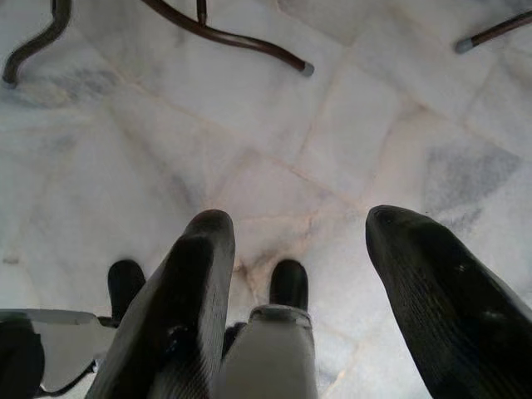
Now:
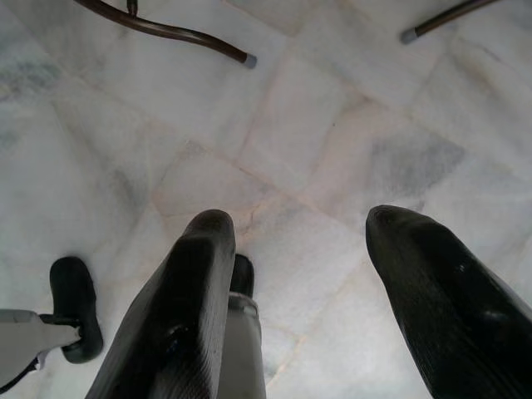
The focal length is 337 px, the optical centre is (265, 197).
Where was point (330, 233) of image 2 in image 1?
hidden
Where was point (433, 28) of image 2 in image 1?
[489, 38]
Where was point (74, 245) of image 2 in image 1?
[131, 249]
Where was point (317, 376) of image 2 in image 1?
[376, 384]
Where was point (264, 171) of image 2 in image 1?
[322, 178]
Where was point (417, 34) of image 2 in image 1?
[474, 44]
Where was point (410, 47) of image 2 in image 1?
[463, 57]
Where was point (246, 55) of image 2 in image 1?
[304, 63]
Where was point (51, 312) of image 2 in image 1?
[109, 314]
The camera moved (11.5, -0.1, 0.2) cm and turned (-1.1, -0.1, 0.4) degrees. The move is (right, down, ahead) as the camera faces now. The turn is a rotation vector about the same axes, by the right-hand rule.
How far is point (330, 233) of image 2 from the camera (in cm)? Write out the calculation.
In image 1: hidden, so can't triangulate
Depth ~ 64.9 cm
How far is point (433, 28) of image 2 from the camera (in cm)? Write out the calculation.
In image 1: (489, 38)
Lens distortion: small
Corrected for the turn = (489, 38) rotated by (1.1, 0.1, -0.4) degrees = (491, 28)
Disparity in x = 491 - 433 = 58 px
Pixels from centre = 491 - 265 = 226 px
Depth = (focal length * move right - pixels from centre * move ahead) / disparity = (337 * 11.5 - 226 * 0.2) / 58 = (3875.5 - 45.2) / 58 = 3830.3 / 58 = 66.0 cm
